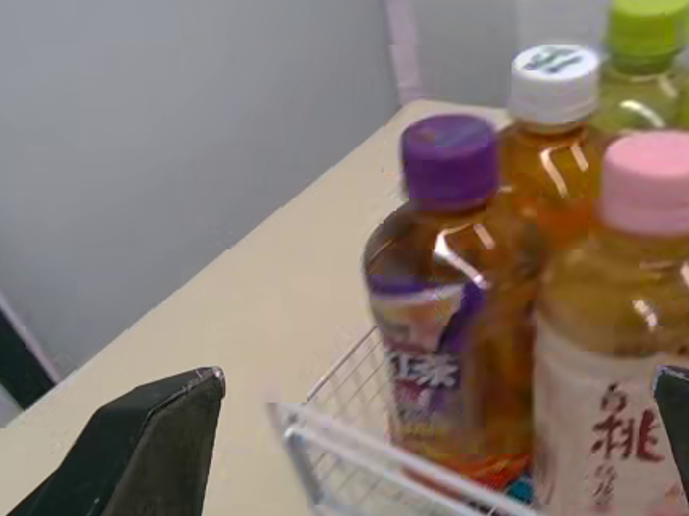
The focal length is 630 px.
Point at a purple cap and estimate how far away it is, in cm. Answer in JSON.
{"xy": [450, 150], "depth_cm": 18.1}
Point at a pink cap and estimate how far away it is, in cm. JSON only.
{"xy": [662, 186], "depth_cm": 15.0}
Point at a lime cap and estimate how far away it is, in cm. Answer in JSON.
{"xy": [648, 18], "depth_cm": 23.3}
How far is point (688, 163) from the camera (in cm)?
15.1
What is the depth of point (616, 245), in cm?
16.8
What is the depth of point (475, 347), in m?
0.21
